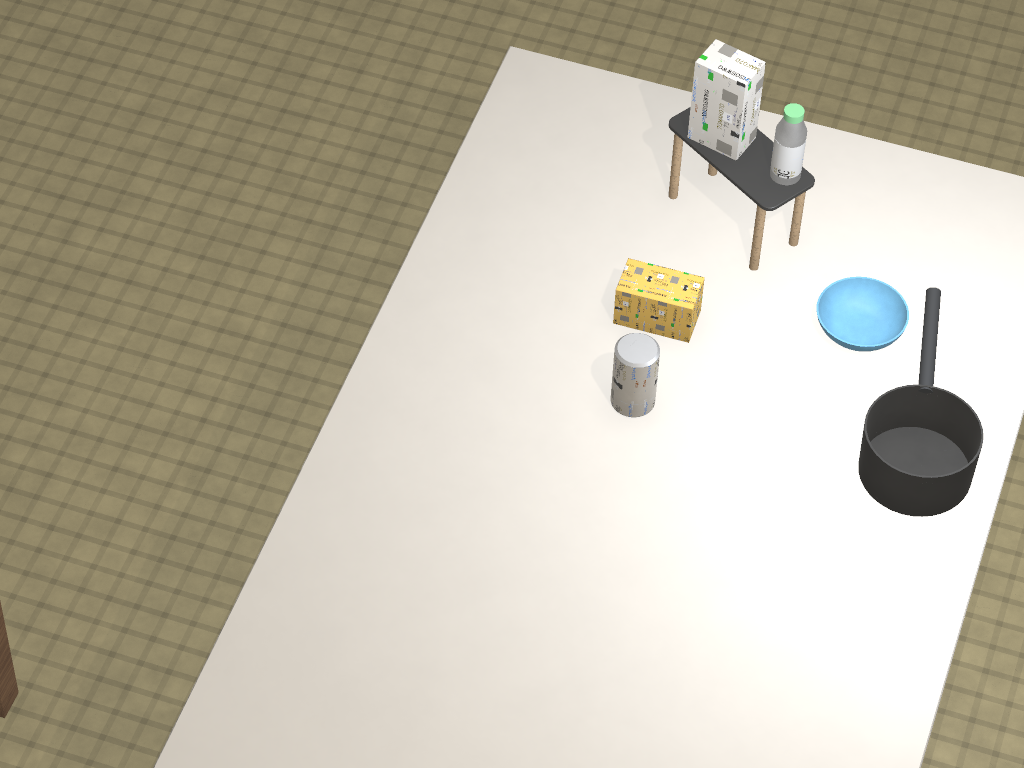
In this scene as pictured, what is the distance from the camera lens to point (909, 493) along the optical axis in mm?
4018

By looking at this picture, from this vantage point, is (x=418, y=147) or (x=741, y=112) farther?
(x=418, y=147)

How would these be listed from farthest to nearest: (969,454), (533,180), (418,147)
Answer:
(418,147)
(533,180)
(969,454)

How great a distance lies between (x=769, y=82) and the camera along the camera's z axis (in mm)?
5546

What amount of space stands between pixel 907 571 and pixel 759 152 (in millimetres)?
710

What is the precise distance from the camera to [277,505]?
15.945ft

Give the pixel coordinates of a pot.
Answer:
(920,438)

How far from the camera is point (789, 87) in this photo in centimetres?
553.9

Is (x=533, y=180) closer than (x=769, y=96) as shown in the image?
Yes

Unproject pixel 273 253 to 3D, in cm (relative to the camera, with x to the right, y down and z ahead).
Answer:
(-44.1, -24.1, 522.9)

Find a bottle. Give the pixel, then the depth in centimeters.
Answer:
[789, 146], 419.2 centimeters

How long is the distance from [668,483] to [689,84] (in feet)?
5.347

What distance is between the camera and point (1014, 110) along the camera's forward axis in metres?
5.513

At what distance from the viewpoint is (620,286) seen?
422.0 cm

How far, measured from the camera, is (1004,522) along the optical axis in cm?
487.4

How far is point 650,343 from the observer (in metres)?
4.092

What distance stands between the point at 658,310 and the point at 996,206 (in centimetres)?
61.3

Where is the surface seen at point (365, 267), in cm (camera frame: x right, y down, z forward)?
(-27.0, -21.5, 521.3)

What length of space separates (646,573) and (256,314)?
138.0cm
